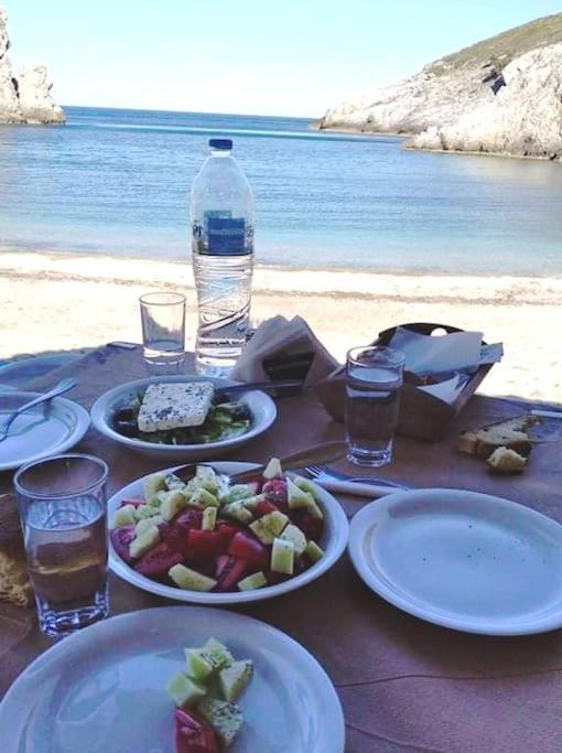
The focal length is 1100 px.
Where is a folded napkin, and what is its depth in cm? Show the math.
Position in the image: (283, 354)
Opposite edges: (238, 358), (327, 352)
Span in pixels = √((327 - 238)² + (358 - 352)²) = 89 px
Real span ≈ 10.8 cm
Distance from the camera = focal length × real span / span in pixels = 1100 × 10.8 / 89 = 133.5 cm
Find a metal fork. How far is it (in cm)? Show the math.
Position in the image: (352, 479)
Opposite edges: (304, 469), (412, 487)
Span in pixels = √((412 - 304)² + (487 - 469)²) = 109 px
Real span ≈ 10.7 cm
Distance from the camera = focal length × real span / span in pixels = 1100 × 10.7 / 109 = 108.0 cm
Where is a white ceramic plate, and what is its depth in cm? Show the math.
Position in the image: (258, 594)
Opposite edges: (110, 559), (346, 541)
Span in pixels = √((346 - 110)² + (559 - 541)²) = 237 px
Real span ≈ 19.1 cm
Distance from the camera = focal length × real span / span in pixels = 1100 × 19.1 / 237 = 88.6 cm
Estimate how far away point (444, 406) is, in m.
1.17
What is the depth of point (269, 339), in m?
1.34
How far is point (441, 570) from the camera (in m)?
0.92
